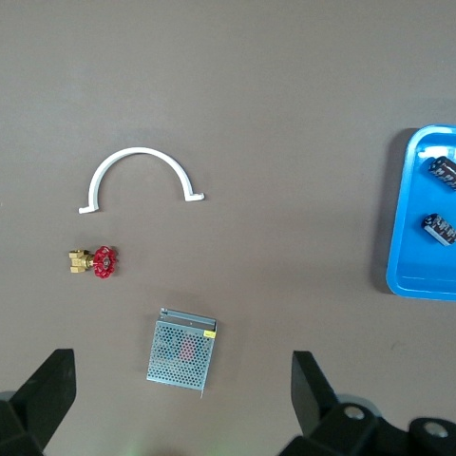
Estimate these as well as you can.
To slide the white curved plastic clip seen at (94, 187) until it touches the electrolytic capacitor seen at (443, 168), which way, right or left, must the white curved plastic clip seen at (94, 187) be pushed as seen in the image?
right
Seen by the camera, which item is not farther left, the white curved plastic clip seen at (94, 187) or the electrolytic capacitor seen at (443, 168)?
the electrolytic capacitor
